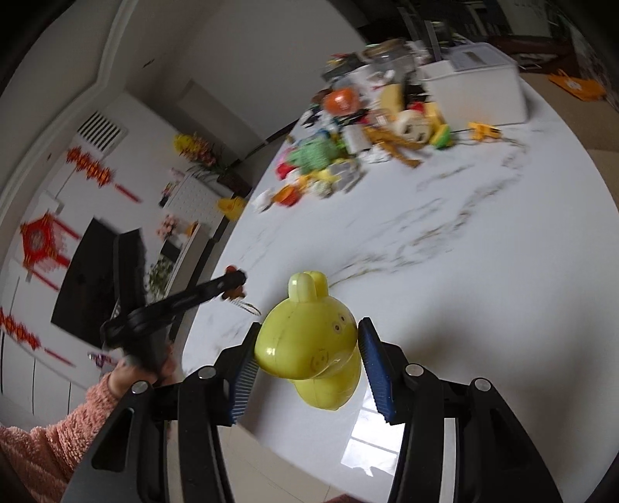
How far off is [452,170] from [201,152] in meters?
2.937

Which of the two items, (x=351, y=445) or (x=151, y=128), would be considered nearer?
(x=351, y=445)

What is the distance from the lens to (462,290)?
0.650 feet

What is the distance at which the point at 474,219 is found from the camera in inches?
8.62

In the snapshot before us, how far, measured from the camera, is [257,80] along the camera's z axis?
8.572ft

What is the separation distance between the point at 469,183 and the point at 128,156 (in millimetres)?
3156

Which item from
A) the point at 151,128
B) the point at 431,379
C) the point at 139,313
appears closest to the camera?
the point at 431,379

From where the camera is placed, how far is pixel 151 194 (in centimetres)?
220.8

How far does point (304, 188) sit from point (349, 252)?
8.51 inches

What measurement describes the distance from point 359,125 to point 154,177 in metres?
2.817

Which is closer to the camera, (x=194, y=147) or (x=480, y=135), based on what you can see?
(x=480, y=135)

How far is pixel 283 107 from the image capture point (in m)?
3.026

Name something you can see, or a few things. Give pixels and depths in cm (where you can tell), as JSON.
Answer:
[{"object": "yellow pig-shaped toy", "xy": [306, 344], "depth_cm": 9.1}, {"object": "pink fuzzy sleeve", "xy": [50, 437]}]

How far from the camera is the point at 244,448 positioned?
1.081m

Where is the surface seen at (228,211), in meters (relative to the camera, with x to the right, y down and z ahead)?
(-1.011, -0.693, 2.699)

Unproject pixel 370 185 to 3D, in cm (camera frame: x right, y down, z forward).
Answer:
(9.5, -13.4, 36.0)

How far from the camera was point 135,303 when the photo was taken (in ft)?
0.599

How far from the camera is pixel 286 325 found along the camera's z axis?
98 millimetres
